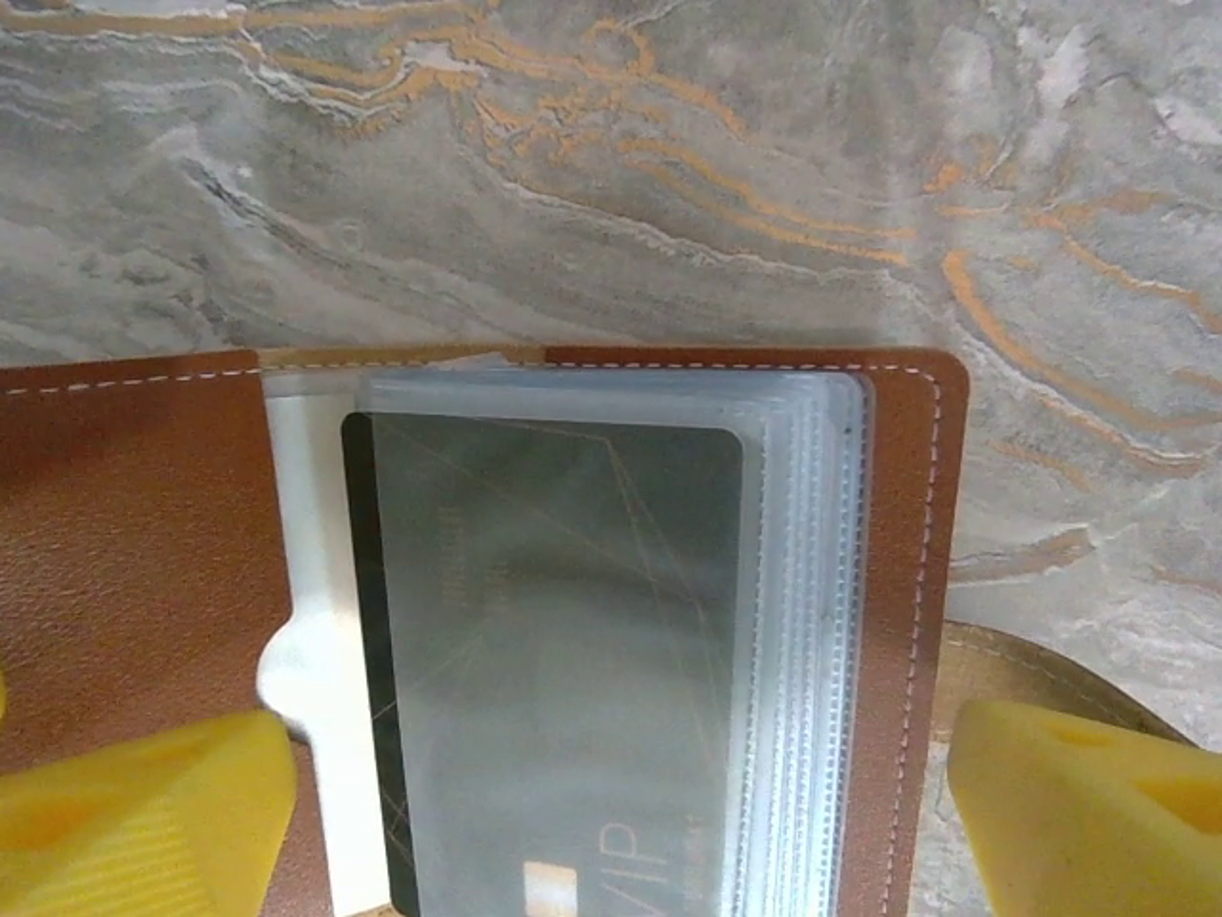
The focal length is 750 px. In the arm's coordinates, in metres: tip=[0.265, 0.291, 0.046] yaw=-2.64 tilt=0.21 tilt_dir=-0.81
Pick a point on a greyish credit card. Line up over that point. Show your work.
Greyish credit card: at (548, 564)
Going straight down, the gripper lands at: (625, 701)
Gap right in the picture ≈ -0.010 m
Gap up in the picture ≈ 0.020 m
Picture right, in the arm's axes = (cos(yaw), sin(yaw)) = (cos(-2.64), sin(-2.64)) = (-0.877, -0.481)
Picture up, in the arm's axes = (-sin(yaw), cos(yaw)) = (0.481, -0.877)
Move = gap right × picture right + gap up × picture up = -0.010 × (-0.877, -0.481) + 0.020 × (0.481, -0.877) = (0.018, -0.013) m
Target = tip + move = (0.265, 0.291) + (0.018, -0.013) = (0.283, 0.278) m
Length of the move = √(0.018² + (-0.013)²) = 0.022 m
Lined up before moving (within 0.02 m)? 0.022 ≥ 0.02, so no
